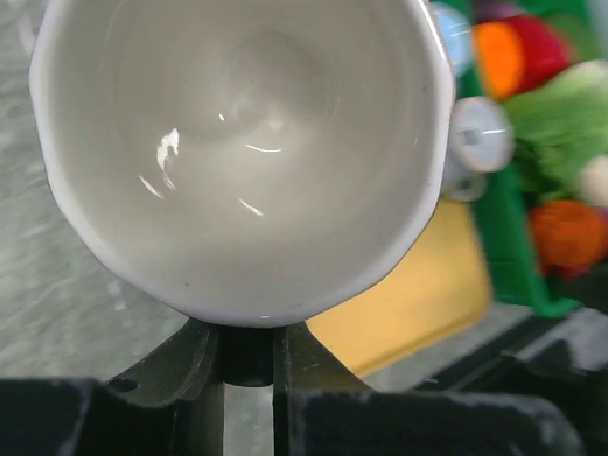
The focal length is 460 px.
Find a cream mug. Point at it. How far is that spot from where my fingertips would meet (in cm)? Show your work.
Where the fingertips would meet: at (256, 302), depth ≈ 14.9 cm
Cream mug: at (242, 119), depth ≈ 13.3 cm
Forward = object depth − fingertip depth = 13.3 − 14.9 = -1.6 cm
Right of the fingertips ≈ -0.4 cm
Down from the fingertips ≈ -5.5 cm
Distance = √(forward² + right² + down²) = √((-1.6)² + (-0.4)² + (-5.5)²) = 5.7 cm
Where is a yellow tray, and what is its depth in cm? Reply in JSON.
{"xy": [435, 294], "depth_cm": 46.7}
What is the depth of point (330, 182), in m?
0.127
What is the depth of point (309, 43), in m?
0.122
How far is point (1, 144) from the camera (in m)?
0.315
